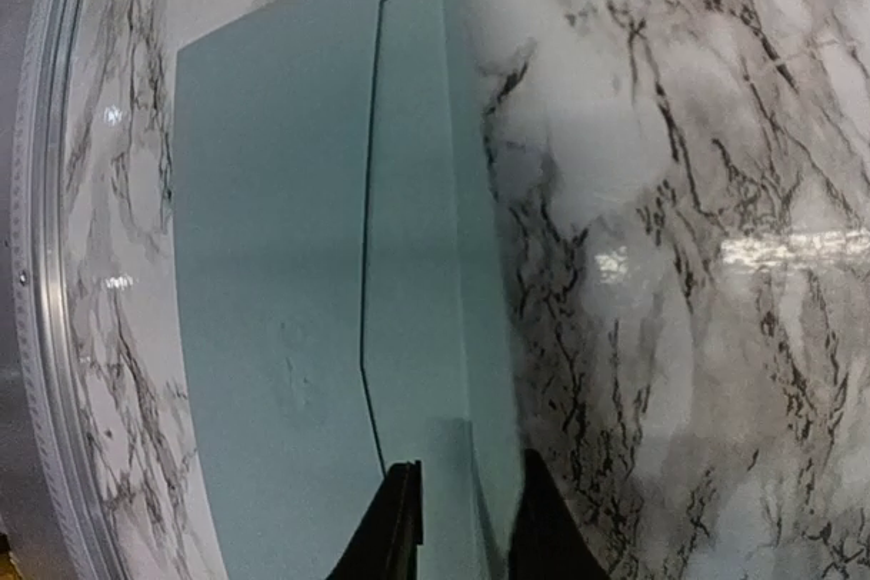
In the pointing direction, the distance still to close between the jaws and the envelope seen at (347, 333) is 41 millimetres.
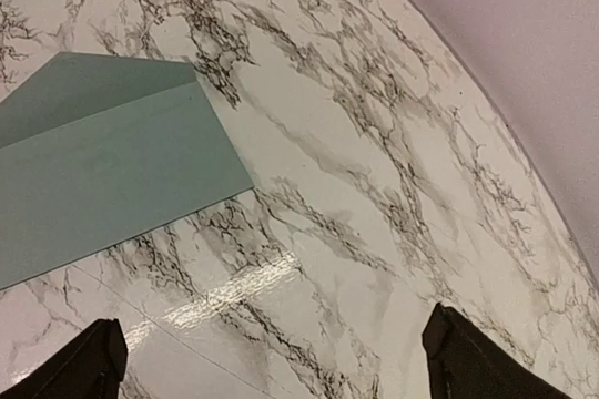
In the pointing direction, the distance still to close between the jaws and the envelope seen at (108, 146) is 201 millimetres.
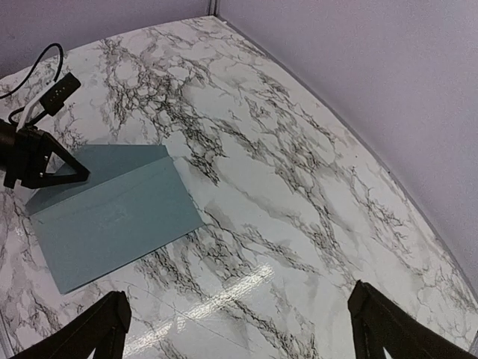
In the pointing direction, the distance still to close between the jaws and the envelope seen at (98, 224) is 186 millimetres.
